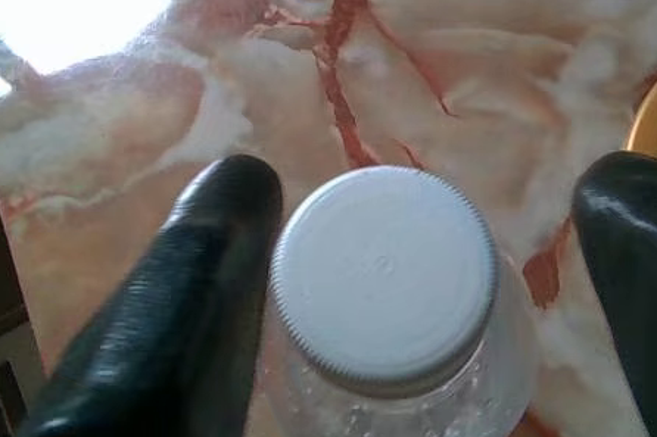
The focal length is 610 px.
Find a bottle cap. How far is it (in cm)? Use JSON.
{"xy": [385, 264], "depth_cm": 8.6}
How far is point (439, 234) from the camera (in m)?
0.088
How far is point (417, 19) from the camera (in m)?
0.270
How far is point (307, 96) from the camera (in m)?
0.253
